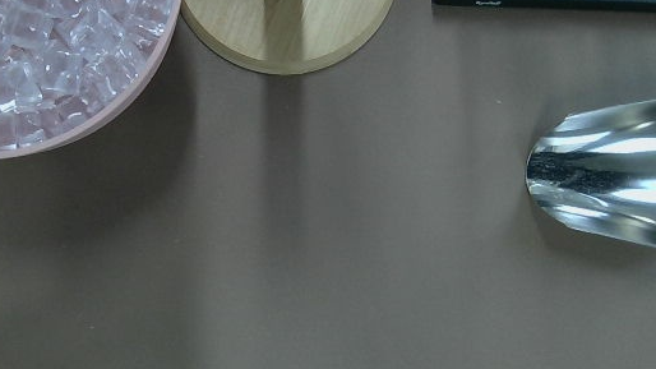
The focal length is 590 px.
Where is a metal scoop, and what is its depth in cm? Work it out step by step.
Location: (592, 170)
Edge pixels: (590, 111), (590, 231)
Apparent size = 231 - 111 = 120 px
Physical size ≈ 7.5 cm
Distance from the camera = focal length × physical size / apparent size = 590 × 7.5 / 120 = 36.9 cm
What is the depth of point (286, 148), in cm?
38.3
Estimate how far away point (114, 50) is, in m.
0.32
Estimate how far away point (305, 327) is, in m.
0.38
